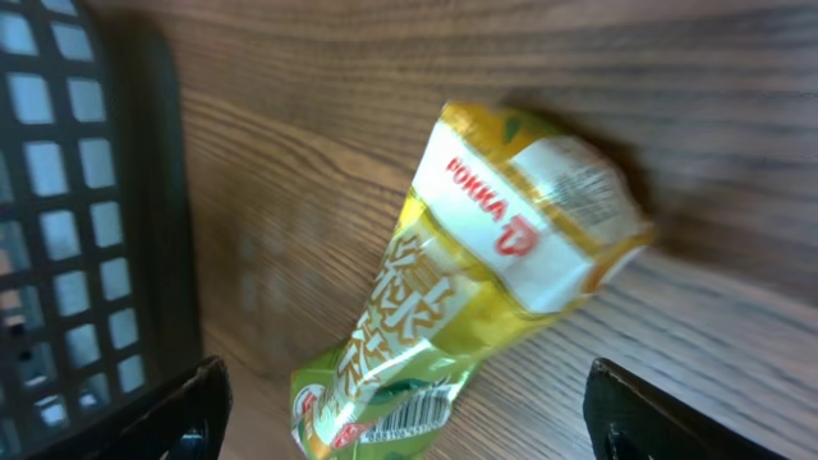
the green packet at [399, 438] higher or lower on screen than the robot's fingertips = Lower
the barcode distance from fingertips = 2.6 inches
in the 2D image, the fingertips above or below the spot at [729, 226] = Below
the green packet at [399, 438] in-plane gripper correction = Left: 0.1 inches; down: 2.3 inches
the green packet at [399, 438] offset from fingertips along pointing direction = 1.2 inches
